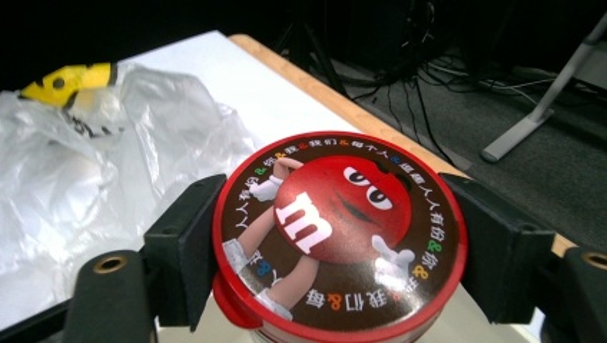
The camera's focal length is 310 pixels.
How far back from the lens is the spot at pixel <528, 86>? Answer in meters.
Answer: I'd estimate 1.58 m.
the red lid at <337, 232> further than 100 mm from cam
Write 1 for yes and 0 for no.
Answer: 0
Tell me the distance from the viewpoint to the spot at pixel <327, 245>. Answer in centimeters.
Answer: Estimated at 7 cm.
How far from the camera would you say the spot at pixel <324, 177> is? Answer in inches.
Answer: About 3 in.
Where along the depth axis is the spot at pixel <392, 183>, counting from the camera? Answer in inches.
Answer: I'd say 3 in.
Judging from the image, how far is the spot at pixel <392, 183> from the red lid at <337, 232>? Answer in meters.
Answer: roughly 0.02 m
